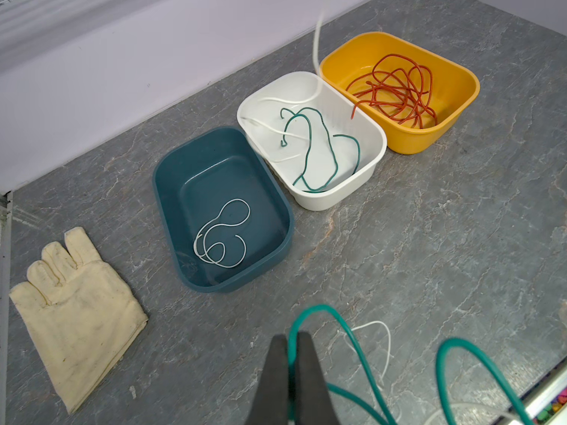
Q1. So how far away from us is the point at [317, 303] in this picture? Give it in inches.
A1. approx. 13.4 inches

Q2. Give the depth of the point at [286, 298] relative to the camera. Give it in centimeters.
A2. approx. 34.9 centimeters

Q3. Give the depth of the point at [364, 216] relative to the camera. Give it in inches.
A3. approx. 15.1 inches

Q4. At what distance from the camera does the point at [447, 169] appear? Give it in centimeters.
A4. approx. 39.6 centimeters

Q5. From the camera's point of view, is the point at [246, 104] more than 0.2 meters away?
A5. yes

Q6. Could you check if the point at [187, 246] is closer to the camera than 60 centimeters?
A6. yes

